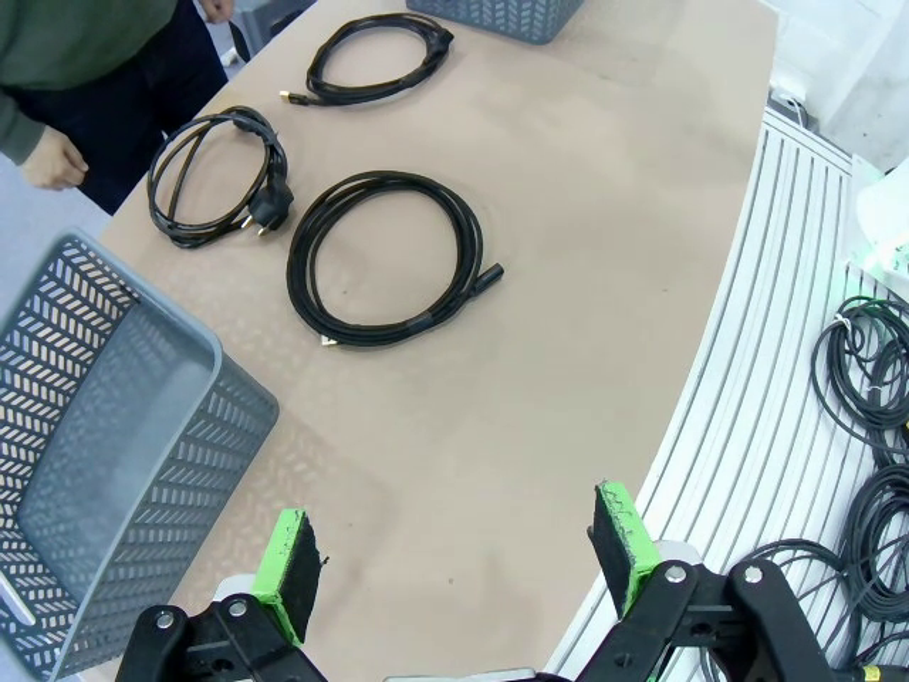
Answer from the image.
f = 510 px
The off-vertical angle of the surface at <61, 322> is 2 deg.
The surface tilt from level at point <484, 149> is 0 deg.
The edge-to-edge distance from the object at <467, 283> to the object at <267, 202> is 0.012 metres.
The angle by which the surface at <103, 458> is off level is 1 deg.
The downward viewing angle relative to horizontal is 71 deg.
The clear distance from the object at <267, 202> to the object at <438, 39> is 0.035 metres.
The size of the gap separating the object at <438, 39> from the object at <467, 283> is 0.097 metres.
